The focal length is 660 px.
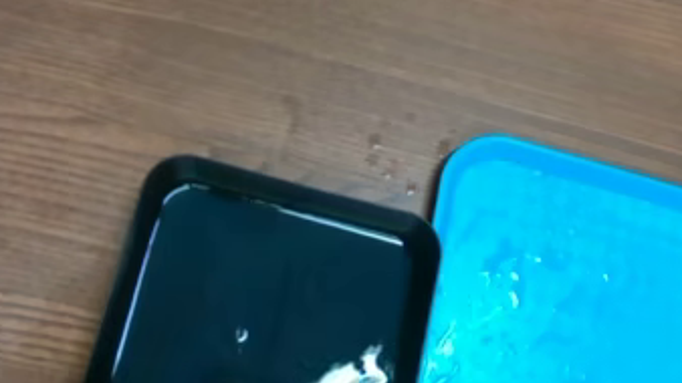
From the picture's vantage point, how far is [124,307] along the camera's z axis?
401mm

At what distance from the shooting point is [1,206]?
0.418 meters

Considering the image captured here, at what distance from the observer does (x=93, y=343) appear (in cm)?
37.7

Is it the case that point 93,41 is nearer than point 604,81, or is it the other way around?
point 93,41

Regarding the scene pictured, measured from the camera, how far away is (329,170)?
18.17 inches

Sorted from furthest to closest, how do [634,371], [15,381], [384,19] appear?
[384,19] > [634,371] > [15,381]

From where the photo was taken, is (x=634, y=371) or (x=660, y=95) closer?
(x=634, y=371)

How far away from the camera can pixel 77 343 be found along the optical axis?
1.313 feet

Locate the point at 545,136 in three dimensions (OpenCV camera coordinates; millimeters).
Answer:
(159, -43, 499)

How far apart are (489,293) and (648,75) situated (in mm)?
243

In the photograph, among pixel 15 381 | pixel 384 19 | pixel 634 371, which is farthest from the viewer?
pixel 384 19

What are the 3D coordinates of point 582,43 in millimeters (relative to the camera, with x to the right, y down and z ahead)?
(198, -122, 532)

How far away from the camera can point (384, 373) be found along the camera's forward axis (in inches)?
16.45

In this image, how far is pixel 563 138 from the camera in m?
0.501

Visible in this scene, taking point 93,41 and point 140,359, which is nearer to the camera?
point 140,359

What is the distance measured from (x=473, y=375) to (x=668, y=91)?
29.8 centimetres

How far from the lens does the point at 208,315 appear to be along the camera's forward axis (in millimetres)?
413

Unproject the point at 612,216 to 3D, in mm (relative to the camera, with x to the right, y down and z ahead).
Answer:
(207, 19, 483)

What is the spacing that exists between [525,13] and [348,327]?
295 mm

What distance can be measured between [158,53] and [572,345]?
35.3 centimetres

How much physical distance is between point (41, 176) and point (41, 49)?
89 mm

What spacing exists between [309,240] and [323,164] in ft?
0.191

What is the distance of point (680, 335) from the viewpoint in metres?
0.463
